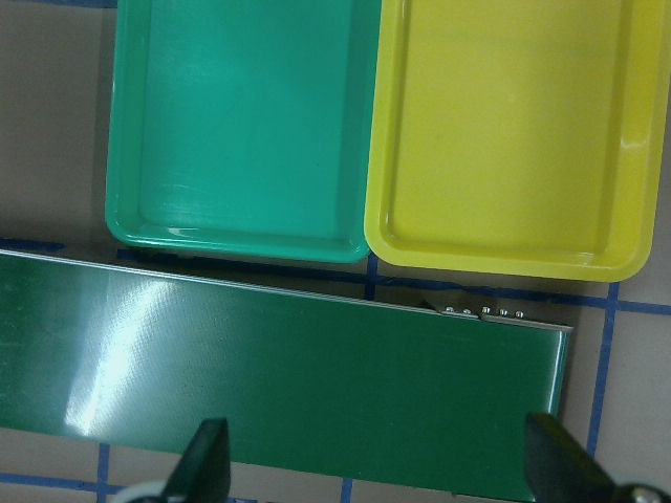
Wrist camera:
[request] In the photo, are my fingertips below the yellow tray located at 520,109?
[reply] Yes.
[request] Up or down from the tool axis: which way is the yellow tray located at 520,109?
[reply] Up.
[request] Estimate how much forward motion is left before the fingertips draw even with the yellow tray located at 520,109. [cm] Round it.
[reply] 32 cm.
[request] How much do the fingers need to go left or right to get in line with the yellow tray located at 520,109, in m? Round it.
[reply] Right 0.16 m.
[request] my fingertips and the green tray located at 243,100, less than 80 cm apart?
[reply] Yes.
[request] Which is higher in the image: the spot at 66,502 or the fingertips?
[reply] The fingertips.
